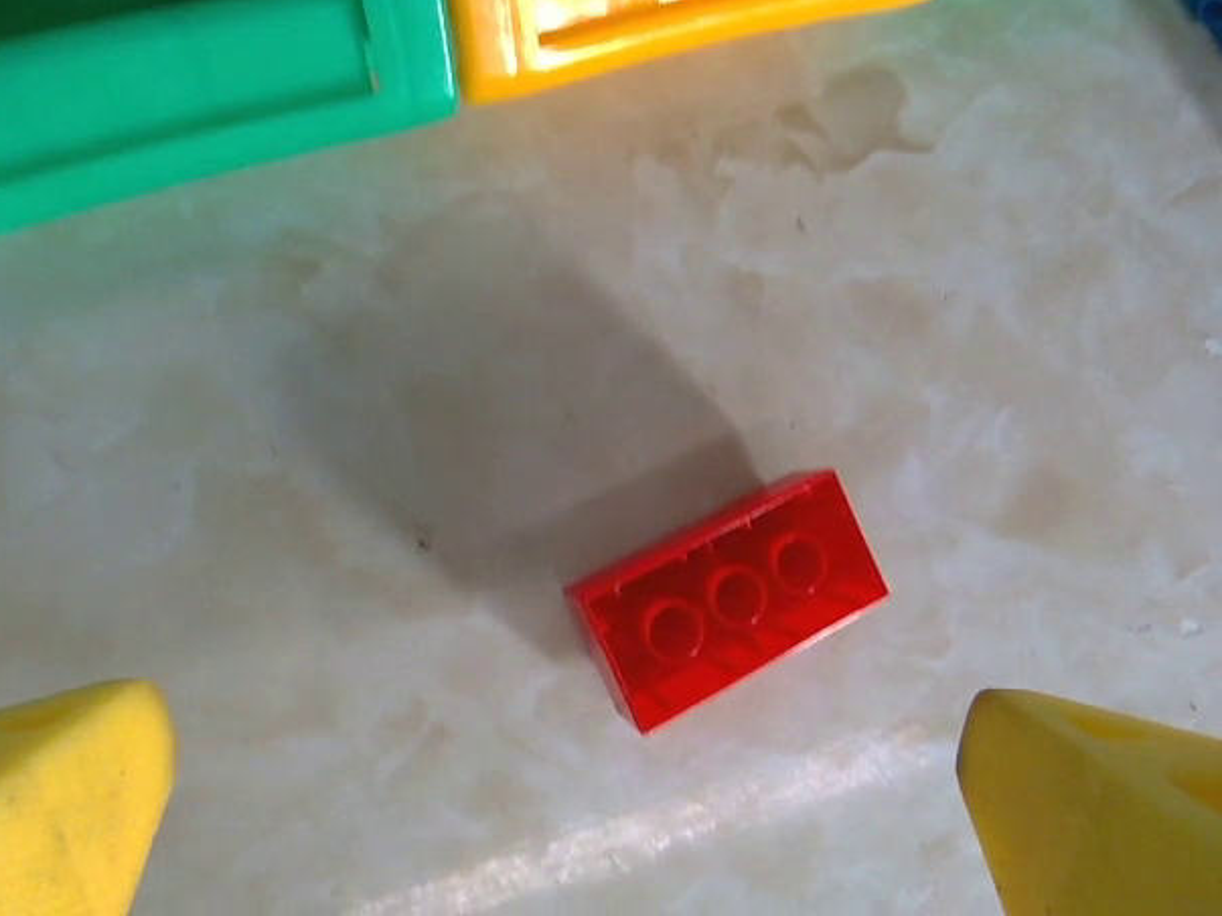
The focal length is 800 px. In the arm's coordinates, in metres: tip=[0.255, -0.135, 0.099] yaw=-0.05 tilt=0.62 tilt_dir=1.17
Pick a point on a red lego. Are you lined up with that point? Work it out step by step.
Red lego: pixel (730, 596)
Where the gripper would land if lowered vertically: (472, 635)
Gap right in the picture ≈ 0.054 m
Gap up in the picture ≈ 0.010 m
Picture right, in the arm's axes = (cos(yaw), sin(yaw)) = (cos(-0.05), sin(-0.05)) = (0.999, -0.050)
Picture up, in the arm's axes = (-sin(yaw), cos(yaw)) = (0.050, 0.999)
Move = gap right · picture right + gap up · picture up = 0.054 · (0.999, -0.050) + 0.010 · (0.050, 0.999) = (0.054, 0.007) m
Goal = tip + move = (0.255, -0.135) + (0.054, 0.007) = (0.309, -0.128) m
Length of the move = √(0.054² + 0.007²) = 0.054 m
Lined up (within 0.02 m)? 0.054 ≥ 0.02, so no
